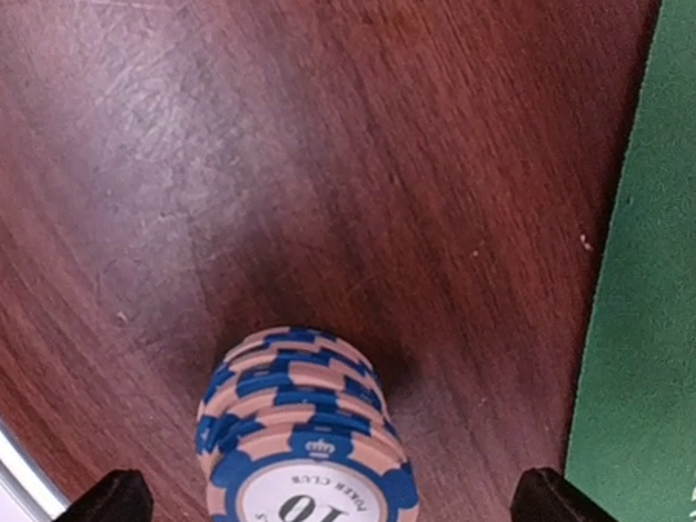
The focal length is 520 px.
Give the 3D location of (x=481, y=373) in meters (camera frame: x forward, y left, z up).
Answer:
(0.113, -0.030, -0.025)

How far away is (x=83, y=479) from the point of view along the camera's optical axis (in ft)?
0.425

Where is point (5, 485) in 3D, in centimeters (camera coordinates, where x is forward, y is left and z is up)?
(13.3, 10.9, -7.5)

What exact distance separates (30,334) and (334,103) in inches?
3.66

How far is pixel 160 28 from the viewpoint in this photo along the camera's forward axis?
9.0 centimetres

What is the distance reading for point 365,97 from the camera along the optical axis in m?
0.094

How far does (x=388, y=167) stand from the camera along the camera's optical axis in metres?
0.098

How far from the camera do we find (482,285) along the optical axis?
0.349ft

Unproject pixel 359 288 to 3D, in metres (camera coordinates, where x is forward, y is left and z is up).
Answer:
(0.107, -0.002, -0.006)

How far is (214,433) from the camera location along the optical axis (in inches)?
3.60

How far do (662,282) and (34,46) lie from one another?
0.147 metres

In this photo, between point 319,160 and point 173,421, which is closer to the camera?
point 319,160

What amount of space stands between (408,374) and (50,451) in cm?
10.4

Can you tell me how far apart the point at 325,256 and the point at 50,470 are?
0.354 ft

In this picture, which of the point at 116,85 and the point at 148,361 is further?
the point at 148,361

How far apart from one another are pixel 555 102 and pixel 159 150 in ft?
0.258

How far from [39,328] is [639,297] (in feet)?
0.464

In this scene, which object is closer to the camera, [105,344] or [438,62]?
[438,62]

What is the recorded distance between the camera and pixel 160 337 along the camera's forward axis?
0.368 ft

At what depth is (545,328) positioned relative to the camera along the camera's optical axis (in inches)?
4.31

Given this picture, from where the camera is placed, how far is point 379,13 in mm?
88
